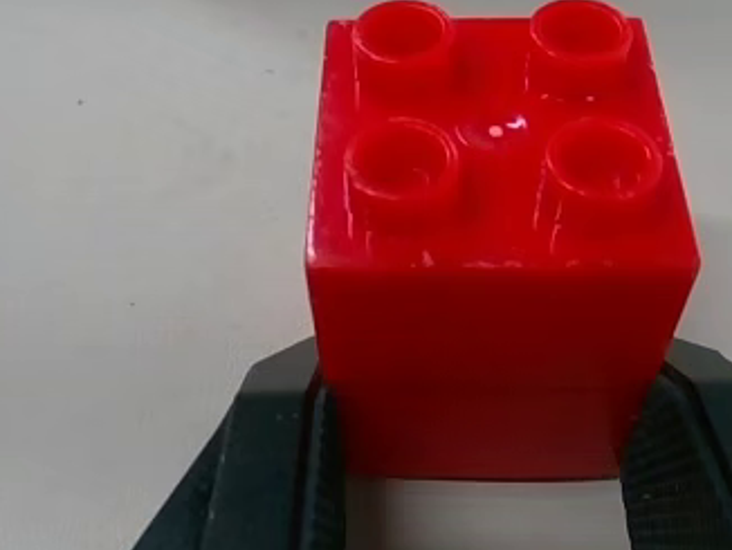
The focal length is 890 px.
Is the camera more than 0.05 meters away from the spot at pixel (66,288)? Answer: Yes.
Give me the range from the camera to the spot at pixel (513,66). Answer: 0.083 meters.
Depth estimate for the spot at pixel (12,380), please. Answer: 0.104 meters.
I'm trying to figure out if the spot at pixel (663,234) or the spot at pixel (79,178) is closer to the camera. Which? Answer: The spot at pixel (663,234).
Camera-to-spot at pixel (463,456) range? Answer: 0.088 meters.
